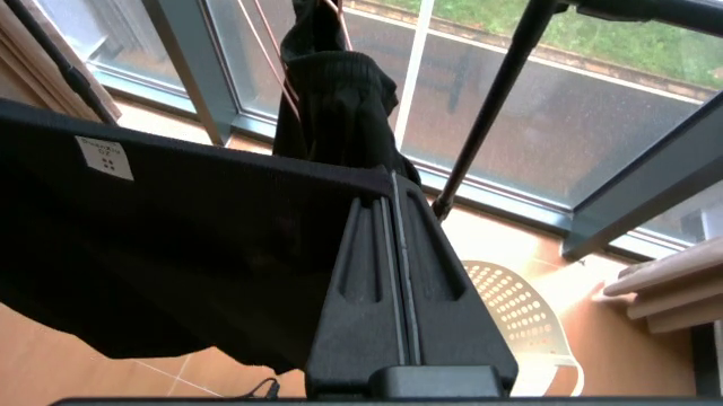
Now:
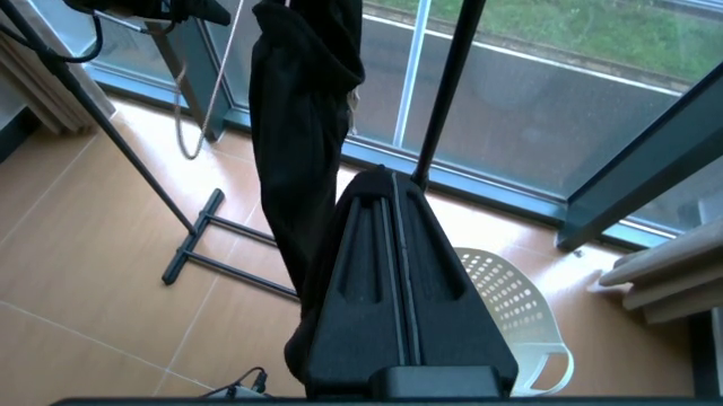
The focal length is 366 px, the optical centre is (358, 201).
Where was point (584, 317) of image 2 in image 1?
[588, 326]
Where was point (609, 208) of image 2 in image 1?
[617, 220]
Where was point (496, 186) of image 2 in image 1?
[502, 195]
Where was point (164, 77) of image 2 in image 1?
[171, 81]
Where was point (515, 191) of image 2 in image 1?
[522, 200]
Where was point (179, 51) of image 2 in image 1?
[190, 59]
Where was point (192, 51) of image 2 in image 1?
[203, 59]
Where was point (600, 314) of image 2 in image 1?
[604, 323]
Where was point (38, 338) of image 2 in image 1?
[46, 345]
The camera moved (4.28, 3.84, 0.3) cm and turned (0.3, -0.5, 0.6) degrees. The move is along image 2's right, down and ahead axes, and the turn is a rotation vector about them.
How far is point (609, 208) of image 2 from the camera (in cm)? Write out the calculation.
In image 1: (617, 220)
Lens distortion: small
Corrected for the turn = (617, 220) rotated by (-0.3, 0.5, -0.6) degrees = (622, 219)
Disparity in x = 622 - 609 = 13 px
Pixels from centre = 622 - 358 = 264 px
Depth = (focal length * move right - pixels from centre * move ahead) / disparity = (366 * 4.28 - 264 * 0.3) / 13 = (1566.48 - 79.2) / 13 = 1487.28 / 13 = 114.4 cm
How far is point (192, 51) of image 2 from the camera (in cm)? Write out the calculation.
In image 1: (203, 59)
Lens distortion: small
Corrected for the turn = (203, 59) rotated by (-0.3, 0.5, -0.6) degrees = (206, 63)
Disparity in x = 206 - 192 = 14 px
Pixels from centre = 206 - 358 = -152 px
Depth = (focal length * move right - pixels from centre * move ahead) / disparity = (366 * 4.28 - (-152) * 0.3) / 14 = (1566.48 - (-45.6)) / 14 = 1612.08 / 14 = 115.1 cm
